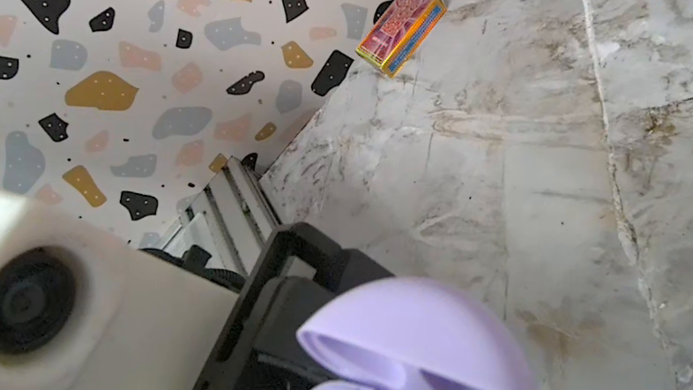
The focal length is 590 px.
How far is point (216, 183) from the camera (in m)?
0.675
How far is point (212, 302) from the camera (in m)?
0.157
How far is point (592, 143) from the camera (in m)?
0.420
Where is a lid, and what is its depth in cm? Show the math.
Pixel: (400, 336)
Edges: (326, 304), (538, 389)
Span in pixels = sqrt((538 - 326)^2 + (389 - 304)^2) = 228 px
True span ≈ 4.0 cm
Distance from the camera = focal length * true span / span in pixels = 590 * 4.0 / 228 = 10.4 cm
